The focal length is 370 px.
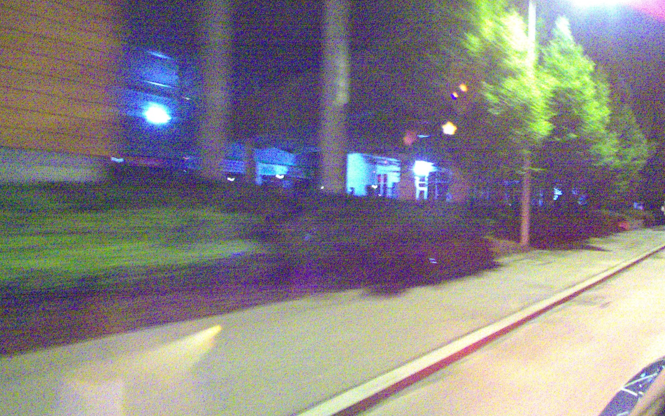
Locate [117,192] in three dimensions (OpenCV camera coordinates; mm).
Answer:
(-3723, -256, 6458)

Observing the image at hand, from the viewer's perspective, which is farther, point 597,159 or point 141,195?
point 597,159

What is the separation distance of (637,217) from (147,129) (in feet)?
128

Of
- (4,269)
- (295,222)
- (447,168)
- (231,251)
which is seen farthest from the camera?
(447,168)

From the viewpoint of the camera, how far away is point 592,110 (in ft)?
38.4

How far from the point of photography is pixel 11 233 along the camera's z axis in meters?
4.68

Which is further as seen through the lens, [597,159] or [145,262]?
[597,159]

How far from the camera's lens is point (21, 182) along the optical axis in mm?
6185

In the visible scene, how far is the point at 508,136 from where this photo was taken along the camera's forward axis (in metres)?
9.86

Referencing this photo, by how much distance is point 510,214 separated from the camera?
1389 cm

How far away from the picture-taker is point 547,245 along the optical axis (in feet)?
40.5

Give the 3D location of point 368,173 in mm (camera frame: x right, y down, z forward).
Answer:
(4590, -4246, 46798)

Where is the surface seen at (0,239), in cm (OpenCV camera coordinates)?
(-376, 34, 423)

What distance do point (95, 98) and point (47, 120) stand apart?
2.75ft

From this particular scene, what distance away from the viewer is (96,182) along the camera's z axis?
266 inches

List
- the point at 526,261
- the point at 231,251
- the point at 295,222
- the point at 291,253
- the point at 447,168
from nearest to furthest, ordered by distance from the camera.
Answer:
the point at 231,251
the point at 291,253
the point at 295,222
the point at 526,261
the point at 447,168

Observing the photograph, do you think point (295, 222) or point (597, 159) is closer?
point (295, 222)

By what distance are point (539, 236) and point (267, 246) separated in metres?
10.7

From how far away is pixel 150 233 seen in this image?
530 centimetres

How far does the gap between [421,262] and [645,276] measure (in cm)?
499

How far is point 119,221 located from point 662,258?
554 inches

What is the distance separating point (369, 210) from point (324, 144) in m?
4.67

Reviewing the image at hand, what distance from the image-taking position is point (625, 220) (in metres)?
21.9
